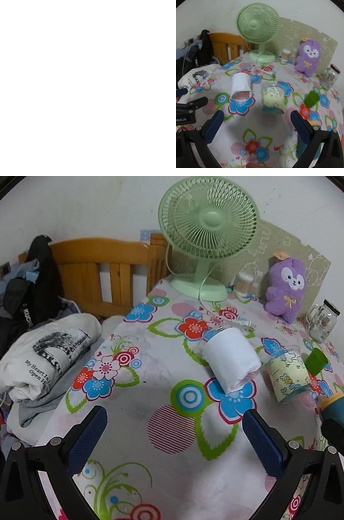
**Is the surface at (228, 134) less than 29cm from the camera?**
yep

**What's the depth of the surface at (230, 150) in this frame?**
13.5cm

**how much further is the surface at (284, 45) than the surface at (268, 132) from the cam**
28.5cm

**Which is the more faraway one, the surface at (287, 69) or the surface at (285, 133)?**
the surface at (287, 69)

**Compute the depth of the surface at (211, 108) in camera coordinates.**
21.0cm

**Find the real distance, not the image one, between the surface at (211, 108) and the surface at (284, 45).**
53.0cm

